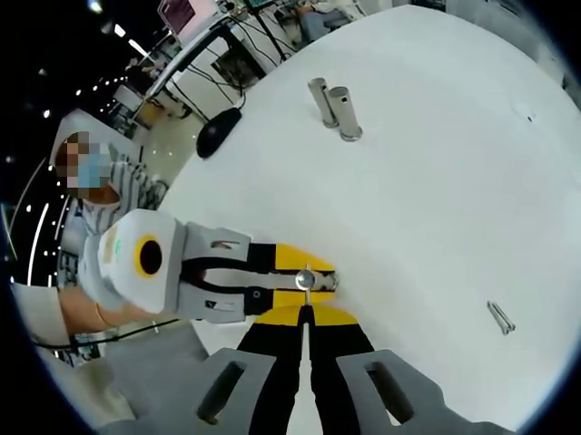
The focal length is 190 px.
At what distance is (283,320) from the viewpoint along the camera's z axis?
8.7 cm

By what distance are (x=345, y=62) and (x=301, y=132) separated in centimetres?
18.5

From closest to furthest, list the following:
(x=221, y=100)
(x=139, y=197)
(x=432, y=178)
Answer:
1. (x=432, y=178)
2. (x=139, y=197)
3. (x=221, y=100)

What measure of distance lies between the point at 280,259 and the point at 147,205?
757 mm

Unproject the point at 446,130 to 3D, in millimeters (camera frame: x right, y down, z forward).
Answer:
(169, -105, 156)

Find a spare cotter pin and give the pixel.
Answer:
(500, 318)

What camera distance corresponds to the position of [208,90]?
4.303ft

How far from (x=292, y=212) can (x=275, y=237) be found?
33 mm

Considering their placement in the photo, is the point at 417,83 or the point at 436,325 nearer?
the point at 436,325

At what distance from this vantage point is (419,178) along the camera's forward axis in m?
0.16

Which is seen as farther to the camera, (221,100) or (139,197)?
(221,100)

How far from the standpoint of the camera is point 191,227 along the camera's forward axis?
13.3cm

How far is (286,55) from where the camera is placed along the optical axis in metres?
1.34

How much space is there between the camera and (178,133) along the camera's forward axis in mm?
2282

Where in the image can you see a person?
[109,190]

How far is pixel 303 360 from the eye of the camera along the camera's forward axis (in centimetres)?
15.4

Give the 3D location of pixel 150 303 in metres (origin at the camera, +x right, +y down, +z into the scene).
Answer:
(-0.095, 0.053, 0.085)

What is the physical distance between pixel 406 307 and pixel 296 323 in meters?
0.11

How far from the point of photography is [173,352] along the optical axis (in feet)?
0.59
